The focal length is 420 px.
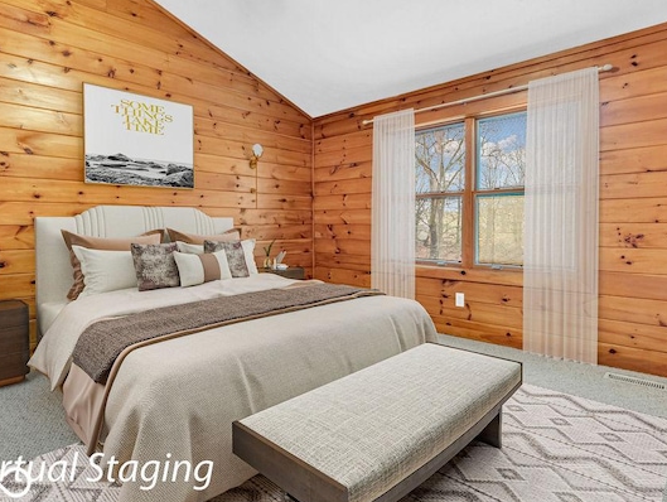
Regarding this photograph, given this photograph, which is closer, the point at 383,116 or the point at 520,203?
the point at 520,203

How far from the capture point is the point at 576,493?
5.77 feet

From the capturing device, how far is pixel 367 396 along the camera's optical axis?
1.61m

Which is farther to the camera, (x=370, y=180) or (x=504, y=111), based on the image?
(x=370, y=180)

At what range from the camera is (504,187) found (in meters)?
3.77

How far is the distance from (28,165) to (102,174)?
508mm

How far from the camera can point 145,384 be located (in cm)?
153

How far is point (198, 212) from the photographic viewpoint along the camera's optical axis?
400 cm

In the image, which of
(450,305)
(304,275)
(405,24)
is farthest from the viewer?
(304,275)

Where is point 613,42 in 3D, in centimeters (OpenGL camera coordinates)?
(208, 156, -307)

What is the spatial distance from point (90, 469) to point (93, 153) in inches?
98.2

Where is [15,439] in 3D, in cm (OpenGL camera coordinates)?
(-159, -94, -212)

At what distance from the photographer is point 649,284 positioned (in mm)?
2999

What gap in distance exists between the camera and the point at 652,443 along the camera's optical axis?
2123mm

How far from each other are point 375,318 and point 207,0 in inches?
122

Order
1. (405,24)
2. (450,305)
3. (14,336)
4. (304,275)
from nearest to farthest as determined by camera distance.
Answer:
(14,336) → (405,24) → (450,305) → (304,275)

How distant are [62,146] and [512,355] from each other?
4.00 m

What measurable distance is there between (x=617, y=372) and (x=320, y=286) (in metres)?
2.22

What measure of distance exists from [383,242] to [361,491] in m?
3.41

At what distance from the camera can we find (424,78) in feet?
13.1

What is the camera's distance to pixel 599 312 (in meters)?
3.23

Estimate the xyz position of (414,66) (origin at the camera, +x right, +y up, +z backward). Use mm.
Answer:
(746, 1716, -3817)
